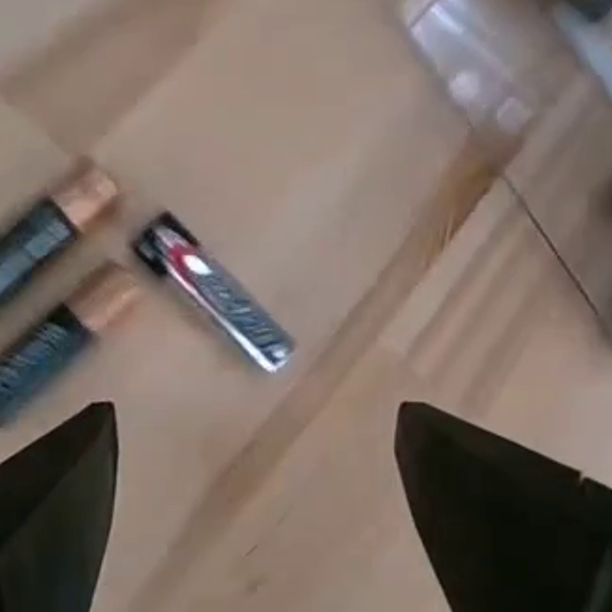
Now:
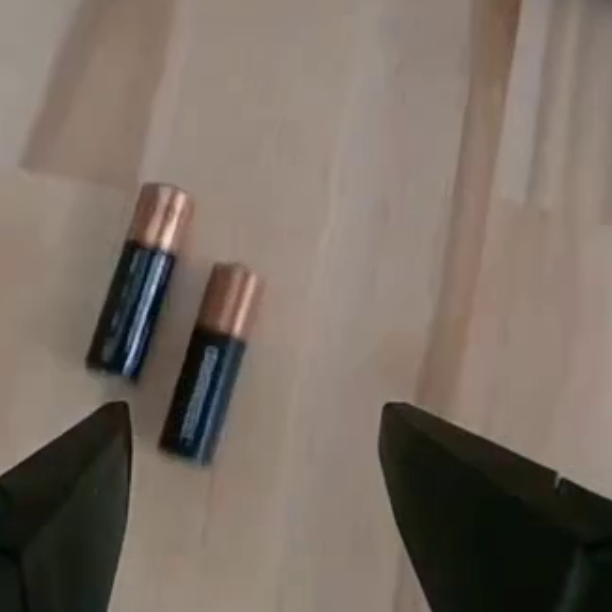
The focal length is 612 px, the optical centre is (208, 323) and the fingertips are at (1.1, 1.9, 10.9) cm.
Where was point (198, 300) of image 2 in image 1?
[77, 280]
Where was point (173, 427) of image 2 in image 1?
out of view
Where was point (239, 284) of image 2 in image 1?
[120, 284]
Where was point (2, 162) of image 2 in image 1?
out of view
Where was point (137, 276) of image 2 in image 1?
[31, 228]
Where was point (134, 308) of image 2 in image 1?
[13, 253]
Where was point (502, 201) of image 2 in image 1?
[381, 350]
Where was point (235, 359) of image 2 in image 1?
[76, 347]
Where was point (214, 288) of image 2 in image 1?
[96, 277]
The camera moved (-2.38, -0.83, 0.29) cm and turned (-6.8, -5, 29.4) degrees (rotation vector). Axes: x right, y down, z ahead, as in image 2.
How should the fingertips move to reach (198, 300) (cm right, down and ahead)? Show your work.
Match in image 1: (77, 280)
Lens distortion: small
Without the rotation = (77, 280) rotated by (6.8, 5, -29.4) degrees = (107, 267)
Parallax in x = 107 - 198 = -91 px
Pixels from centre = 107 - 208 = -101 px
Depth = (focal length × move right - pixels from centre × move ahead) / parallax = (612 × (-2.38) - (-101) × 0.29) / (-91) = (-1456.56 - (-29.29)) / (-91) = -1427.27 / (-91) = 15.7 cm
Right of the camera = (x - centre x) × depth / focal length = (198 - 208) × 15.7 / 612 = -0.3 cm
Down from the camera = (y - centre y) × depth / focal length = (300 - 323) × 15.7 / 612 = -0.6 cm
From the fingertips = (right, down, depth) - fingertips = (-0.3, -0.6, 15.7) - (1.1, 1.9, 10.9) = (-1.4, -2.5, 4.8) cm
Between the fingers? no
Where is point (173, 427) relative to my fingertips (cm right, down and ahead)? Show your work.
Match in image 1: out of view, so can't triangulate
Depth by eye ≈ 14.9 cm
Right of the camera = (x - centre x) × depth / focal length = (173 - 208) × 14.9 / 612 = -0.9 cm
Down from the camera = (y - centre y) × depth / focal length = (427 - 323) × 14.9 / 612 = 2.5 cm
From the fingertips = (right, down, depth) - fingertips = (-0.9, 2.5, 14.9) - (1.1, 1.9, 10.9) = (-2.0, 0.6, 4.0) cm
Between the fingers? no
